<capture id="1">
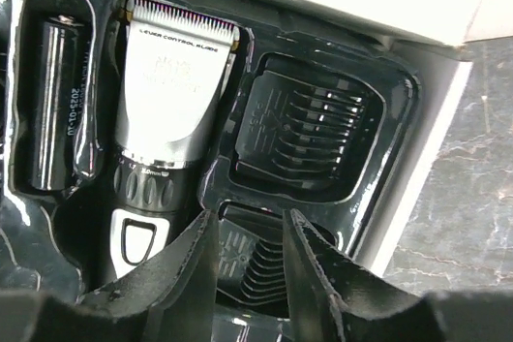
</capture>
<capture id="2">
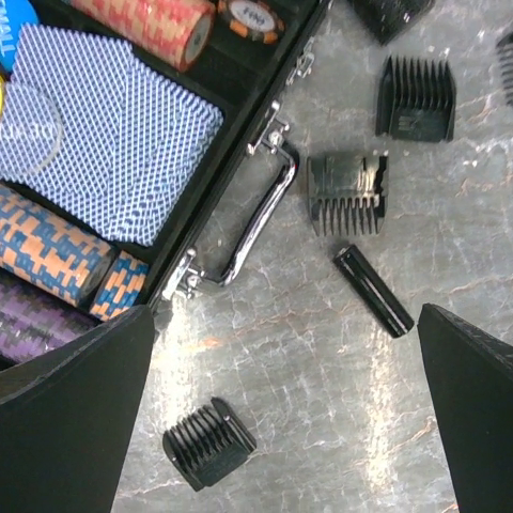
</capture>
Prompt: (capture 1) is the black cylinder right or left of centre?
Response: left

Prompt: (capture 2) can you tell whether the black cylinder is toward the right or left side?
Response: right

